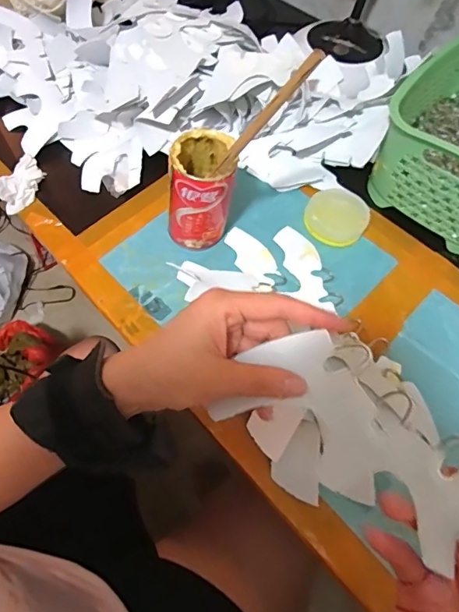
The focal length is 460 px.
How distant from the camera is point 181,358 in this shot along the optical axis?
28.5 centimetres

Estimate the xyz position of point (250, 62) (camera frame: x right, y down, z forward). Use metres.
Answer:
(0.022, -0.285, 0.505)

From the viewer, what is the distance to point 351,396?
0.30 m

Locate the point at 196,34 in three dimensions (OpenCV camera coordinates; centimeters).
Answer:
(-4.2, -34.0, 52.6)

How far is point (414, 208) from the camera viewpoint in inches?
21.11

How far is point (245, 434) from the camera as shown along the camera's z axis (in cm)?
42.6

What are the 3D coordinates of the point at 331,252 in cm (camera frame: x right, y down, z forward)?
(10.9, -6.6, 54.1)

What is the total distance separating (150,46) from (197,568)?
0.61 meters

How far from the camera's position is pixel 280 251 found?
50.9cm

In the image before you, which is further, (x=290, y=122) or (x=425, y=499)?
(x=290, y=122)

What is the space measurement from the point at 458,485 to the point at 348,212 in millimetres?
326

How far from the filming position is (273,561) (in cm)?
54.7

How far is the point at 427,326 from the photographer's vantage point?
1.663 feet

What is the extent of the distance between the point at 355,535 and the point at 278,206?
33.0cm

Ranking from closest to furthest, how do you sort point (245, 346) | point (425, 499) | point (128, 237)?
point (425, 499), point (245, 346), point (128, 237)

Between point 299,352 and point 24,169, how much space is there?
405mm

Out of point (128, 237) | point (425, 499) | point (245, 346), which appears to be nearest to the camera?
point (425, 499)

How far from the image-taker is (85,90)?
52.6cm

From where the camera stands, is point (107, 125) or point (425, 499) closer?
point (425, 499)

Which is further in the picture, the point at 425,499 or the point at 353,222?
the point at 353,222

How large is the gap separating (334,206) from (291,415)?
24.4 centimetres

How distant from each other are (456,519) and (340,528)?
160mm

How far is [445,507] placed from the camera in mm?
272
